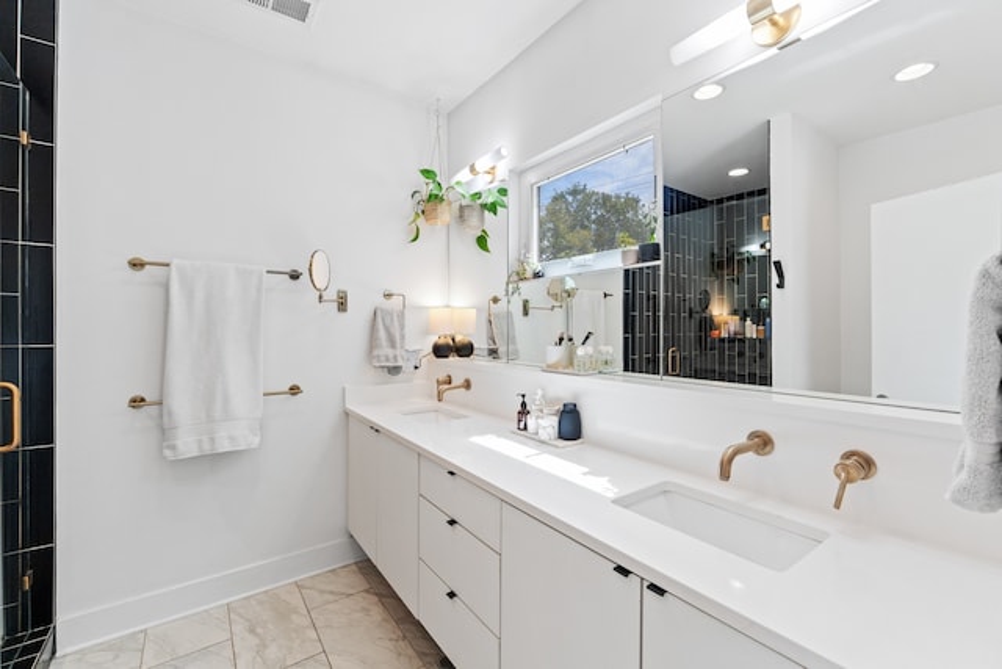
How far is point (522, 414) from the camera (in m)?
1.915
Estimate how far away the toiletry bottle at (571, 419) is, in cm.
173.6
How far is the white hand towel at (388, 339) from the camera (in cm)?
253.3
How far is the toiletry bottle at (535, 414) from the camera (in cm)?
185.8
